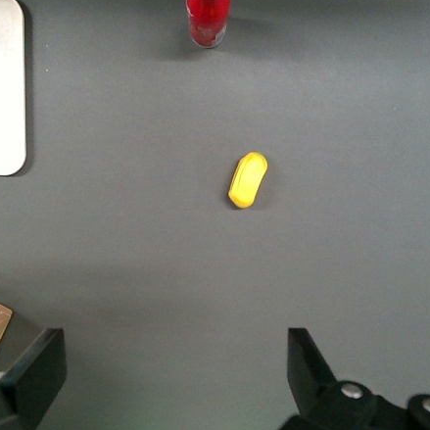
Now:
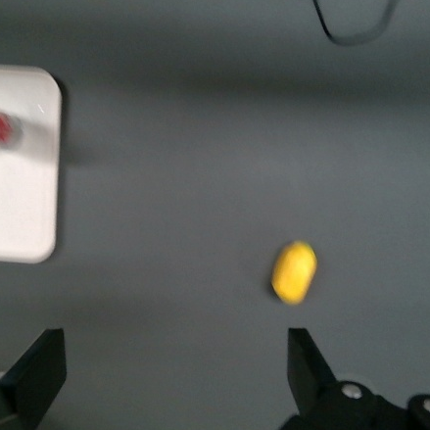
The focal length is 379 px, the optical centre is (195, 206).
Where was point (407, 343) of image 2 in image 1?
[360, 246]
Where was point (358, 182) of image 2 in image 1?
[308, 92]
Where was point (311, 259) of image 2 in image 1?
[262, 161]
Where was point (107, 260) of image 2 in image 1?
[74, 173]
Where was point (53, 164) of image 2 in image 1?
[21, 84]
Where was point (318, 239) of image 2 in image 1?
[268, 145]
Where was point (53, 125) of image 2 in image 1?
[18, 48]
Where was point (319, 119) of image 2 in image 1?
[269, 32]
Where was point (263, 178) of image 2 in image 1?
[217, 91]
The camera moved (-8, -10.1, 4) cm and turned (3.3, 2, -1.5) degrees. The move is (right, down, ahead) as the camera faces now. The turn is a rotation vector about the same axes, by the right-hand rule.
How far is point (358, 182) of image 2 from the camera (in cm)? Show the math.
Match in image 1: (308, 92)
Lens distortion: small
Without the rotation = (308, 92) rotated by (-3.3, -2, 1.5) degrees = (295, 119)
Disparity in x = 295 - 358 = -63 px
Pixels from centre = 295 - 195 = 100 px
Depth = (focal length * move right - pixels from centre * move ahead) / disparity = (379 * (-8) - 100 * 4) / (-63) = (-3032 - 400) / (-63) = -3432 / (-63) = 54.5 cm
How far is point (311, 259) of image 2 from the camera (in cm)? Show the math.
Match in image 1: (262, 161)
Lens distortion: small
Without the rotation = (262, 161) rotated by (-3.3, -2, 1.5) degrees = (249, 185)
Disparity in y = 185 - 259 = -74 px
Pixels from centre = 185 - 206 = -21 px
Depth = (focal length * move down - pixels from centre * move ahead) / disparity = (379 * (-10.1) - (-21) * 4) / (-74) = (-3827.9 - (-84)) / (-74) = -3743.9 / (-74) = 50.6 cm
